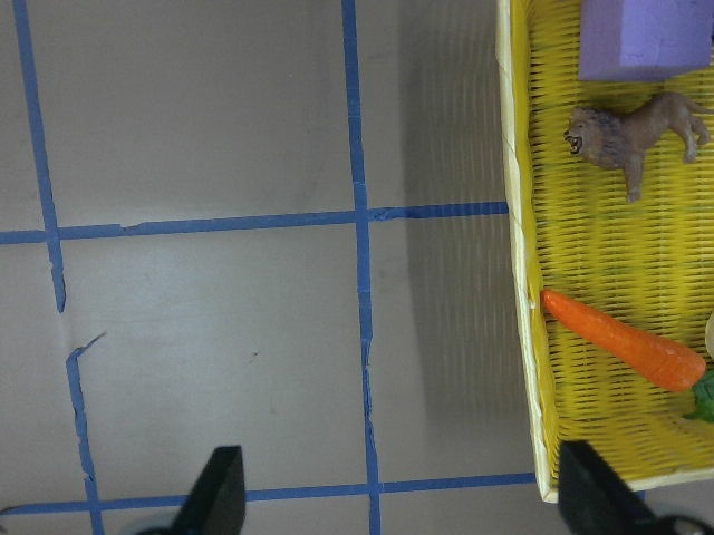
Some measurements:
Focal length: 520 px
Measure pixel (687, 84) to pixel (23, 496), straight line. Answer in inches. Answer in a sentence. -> In the real scene, pixel (687, 84) and pixel (23, 496) are separated by 25.1 inches, point to point.
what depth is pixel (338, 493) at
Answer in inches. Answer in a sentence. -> Pixel (338, 493) appears at a camera distance of 17.6 inches.
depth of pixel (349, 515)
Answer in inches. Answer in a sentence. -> The range from the camera to pixel (349, 515) is 17.8 inches.
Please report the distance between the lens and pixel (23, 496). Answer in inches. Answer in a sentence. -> Along the camera's viewing axis, pixel (23, 496) is 17.5 inches out.
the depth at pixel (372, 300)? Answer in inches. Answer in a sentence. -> The camera is separated from pixel (372, 300) by 16.5 inches.
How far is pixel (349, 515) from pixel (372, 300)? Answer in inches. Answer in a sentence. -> The Euclidean distance from pixel (349, 515) to pixel (372, 300) measures 7.7 inches.
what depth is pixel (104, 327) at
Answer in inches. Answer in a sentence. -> From the lens, pixel (104, 327) is about 16.5 inches away.
